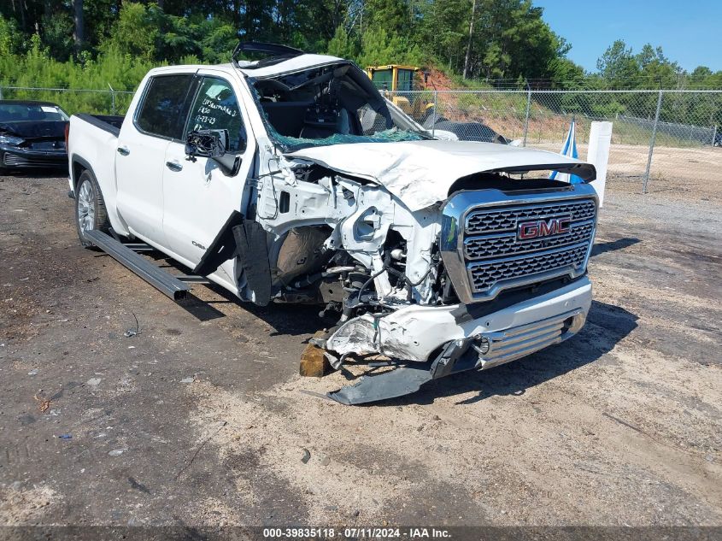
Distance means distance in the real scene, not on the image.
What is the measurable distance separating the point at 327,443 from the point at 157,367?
61.0 inches

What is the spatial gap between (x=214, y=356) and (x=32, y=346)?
137 cm

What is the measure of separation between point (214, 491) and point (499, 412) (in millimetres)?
1849

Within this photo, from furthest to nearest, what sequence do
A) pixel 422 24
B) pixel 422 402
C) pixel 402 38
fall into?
pixel 422 24 > pixel 402 38 > pixel 422 402

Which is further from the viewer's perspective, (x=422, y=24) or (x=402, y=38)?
(x=422, y=24)

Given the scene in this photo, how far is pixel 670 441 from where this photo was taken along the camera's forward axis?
12.0ft

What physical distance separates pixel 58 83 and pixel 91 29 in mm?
18303

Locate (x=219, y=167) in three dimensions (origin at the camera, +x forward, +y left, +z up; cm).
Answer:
(458, 106, 77)

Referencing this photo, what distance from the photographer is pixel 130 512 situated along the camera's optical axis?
9.27 feet

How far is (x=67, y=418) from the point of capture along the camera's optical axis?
142 inches

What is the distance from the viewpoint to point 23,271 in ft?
20.9

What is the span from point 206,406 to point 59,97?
76.0 feet

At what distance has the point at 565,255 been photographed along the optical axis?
163 inches

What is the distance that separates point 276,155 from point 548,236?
189cm

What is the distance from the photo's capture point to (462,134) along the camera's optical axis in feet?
54.9

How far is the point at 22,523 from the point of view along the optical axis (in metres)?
2.72

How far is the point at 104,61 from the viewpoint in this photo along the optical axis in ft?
95.8

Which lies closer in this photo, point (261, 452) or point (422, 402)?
point (261, 452)

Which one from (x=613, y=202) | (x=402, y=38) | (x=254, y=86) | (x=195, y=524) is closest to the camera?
(x=195, y=524)

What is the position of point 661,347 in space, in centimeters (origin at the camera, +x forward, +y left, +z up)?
(511, -251, -64)

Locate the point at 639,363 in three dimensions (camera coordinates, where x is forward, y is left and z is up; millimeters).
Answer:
(4758, -2162, -723)

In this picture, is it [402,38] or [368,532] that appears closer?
[368,532]

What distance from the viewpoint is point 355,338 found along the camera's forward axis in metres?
3.87
